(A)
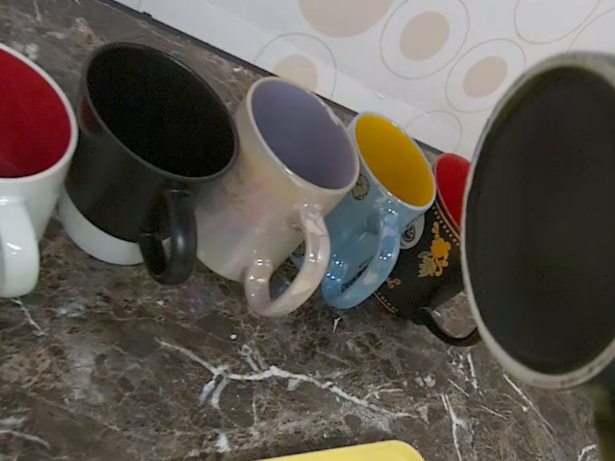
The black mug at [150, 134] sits 0.379 m from the camera.
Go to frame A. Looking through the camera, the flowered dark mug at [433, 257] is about 0.452 m away.
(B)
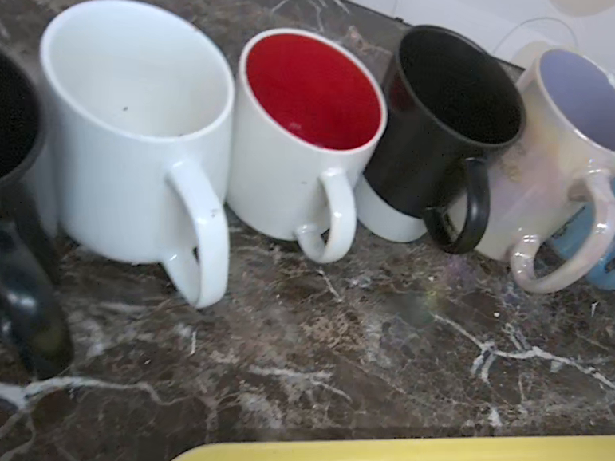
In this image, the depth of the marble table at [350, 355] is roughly 0.317 m.
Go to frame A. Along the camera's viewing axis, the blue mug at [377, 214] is 0.398 m out.
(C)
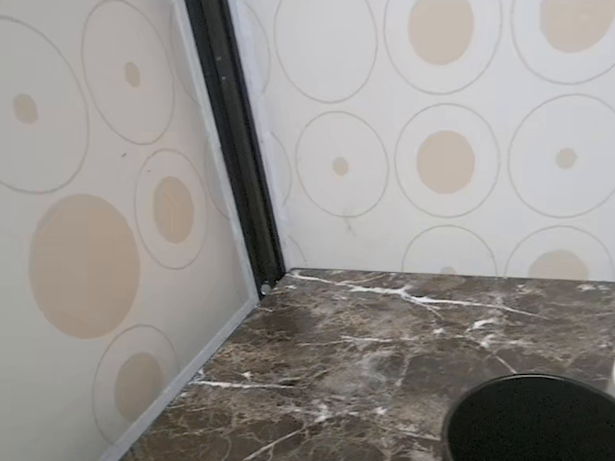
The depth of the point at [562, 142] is 0.487 m.
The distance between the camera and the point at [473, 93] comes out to 0.507 m.
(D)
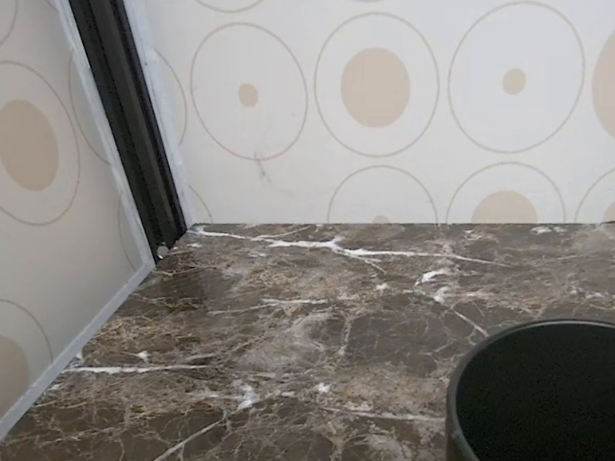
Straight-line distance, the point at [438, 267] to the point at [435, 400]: 0.135 m.
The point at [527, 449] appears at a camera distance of 0.180 m.
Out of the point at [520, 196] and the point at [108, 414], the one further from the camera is the point at [520, 196].
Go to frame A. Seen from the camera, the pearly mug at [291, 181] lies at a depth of 0.340 m.
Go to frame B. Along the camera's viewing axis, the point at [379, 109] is 0.322 m out.
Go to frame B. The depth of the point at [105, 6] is 0.285 m.
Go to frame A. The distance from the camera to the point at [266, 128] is 0.403 m.
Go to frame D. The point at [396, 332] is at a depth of 0.333 m.
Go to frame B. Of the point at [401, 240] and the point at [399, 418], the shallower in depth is the point at [399, 418].
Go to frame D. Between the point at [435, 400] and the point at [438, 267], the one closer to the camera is the point at [435, 400].
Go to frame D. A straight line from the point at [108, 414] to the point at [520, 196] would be 0.365 m long.
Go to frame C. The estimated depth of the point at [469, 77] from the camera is 0.504 m.
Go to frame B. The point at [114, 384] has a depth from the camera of 0.268 m.
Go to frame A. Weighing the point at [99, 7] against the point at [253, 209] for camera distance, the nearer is the point at [253, 209].
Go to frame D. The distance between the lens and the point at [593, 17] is 0.409 m.
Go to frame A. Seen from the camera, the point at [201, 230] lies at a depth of 0.394 m.
